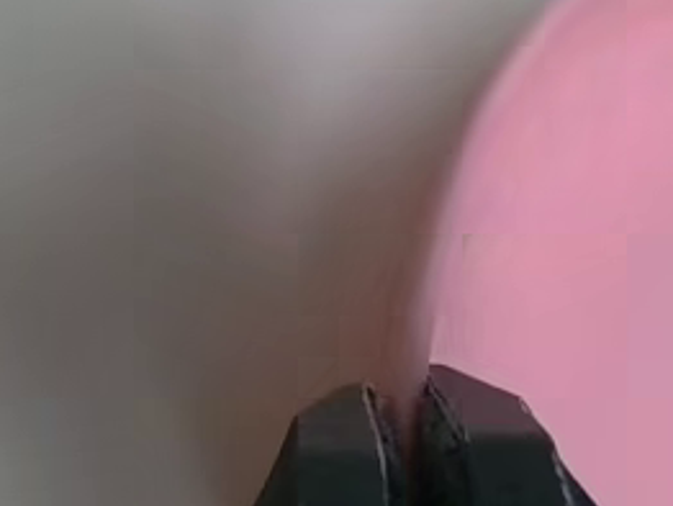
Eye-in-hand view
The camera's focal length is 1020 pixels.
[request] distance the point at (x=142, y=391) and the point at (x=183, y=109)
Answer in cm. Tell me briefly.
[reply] roughly 4.2 centimeters
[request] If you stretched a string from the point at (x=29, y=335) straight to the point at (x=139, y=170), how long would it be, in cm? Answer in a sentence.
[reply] I get 2.9 centimeters.
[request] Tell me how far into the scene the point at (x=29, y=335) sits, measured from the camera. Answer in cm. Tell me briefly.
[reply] 11.7 centimeters, roughly.
